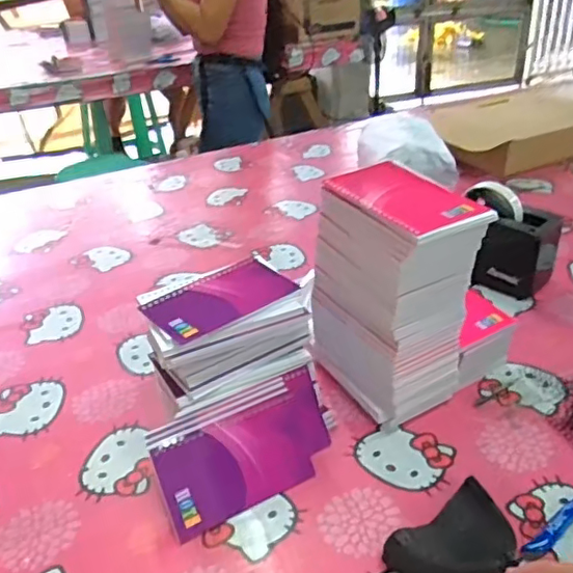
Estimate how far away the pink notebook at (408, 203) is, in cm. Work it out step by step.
Edge pixels: (323, 184), (493, 214)
Physical size ≈ 14.8 cm
Size in the image = √((493 - 323)² + (214 - 184)²) = 173 px
Focal length ≈ 610 px
Distance = focal length × physical size / size in the image = 610 × 14.8 / 173 = 52.2 cm
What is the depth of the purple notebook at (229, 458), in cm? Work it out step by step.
Edge pixels: (163, 498), (322, 418)
Physical size ≈ 15.3 cm
Size in the image = √((322 - 163)² + (498 - 418)²) = 178 px
Distance = focal length × physical size / size in the image = 610 × 15.3 / 178 = 52.4 cm
